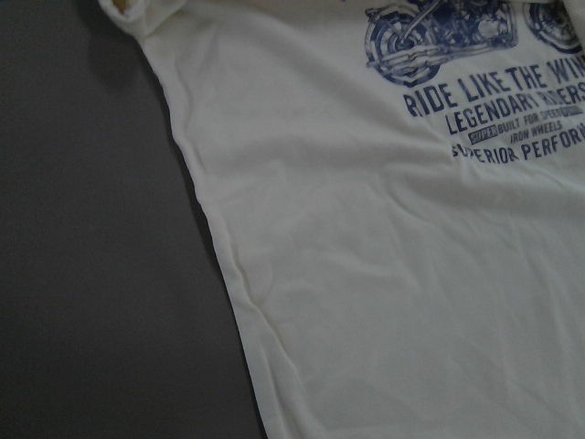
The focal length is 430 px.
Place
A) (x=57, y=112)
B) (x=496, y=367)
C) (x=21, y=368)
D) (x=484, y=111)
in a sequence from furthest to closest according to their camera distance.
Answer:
1. (x=484, y=111)
2. (x=496, y=367)
3. (x=57, y=112)
4. (x=21, y=368)

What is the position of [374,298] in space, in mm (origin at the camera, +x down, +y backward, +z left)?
(41, -225, -43)

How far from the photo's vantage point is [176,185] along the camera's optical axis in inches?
8.42

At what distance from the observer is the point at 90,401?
18.9 centimetres

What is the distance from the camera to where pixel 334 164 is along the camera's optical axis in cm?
23.0

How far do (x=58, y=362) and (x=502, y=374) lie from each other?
226 mm

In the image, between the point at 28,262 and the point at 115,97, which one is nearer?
the point at 28,262

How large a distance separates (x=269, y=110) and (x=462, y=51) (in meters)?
0.132

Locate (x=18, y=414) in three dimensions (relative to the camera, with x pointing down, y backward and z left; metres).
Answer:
(0.083, -0.182, 0.118)

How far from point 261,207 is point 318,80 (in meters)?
0.079

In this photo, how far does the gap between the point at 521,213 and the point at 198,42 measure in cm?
20.6

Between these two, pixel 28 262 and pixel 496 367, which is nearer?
pixel 28 262

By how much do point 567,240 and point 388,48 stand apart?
0.156 m

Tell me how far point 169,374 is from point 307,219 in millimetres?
99

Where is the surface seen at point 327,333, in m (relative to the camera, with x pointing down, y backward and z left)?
(0.057, -0.217, -0.018)

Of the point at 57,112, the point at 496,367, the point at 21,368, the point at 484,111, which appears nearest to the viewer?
the point at 21,368

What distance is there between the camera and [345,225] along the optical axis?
22.3 cm

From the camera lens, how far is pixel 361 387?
216mm

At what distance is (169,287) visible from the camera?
0.204 m

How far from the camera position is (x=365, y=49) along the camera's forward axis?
0.817ft

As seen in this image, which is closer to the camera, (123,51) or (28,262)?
(28,262)

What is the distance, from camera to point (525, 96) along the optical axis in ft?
0.874

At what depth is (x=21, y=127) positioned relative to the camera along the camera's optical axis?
8.04 inches
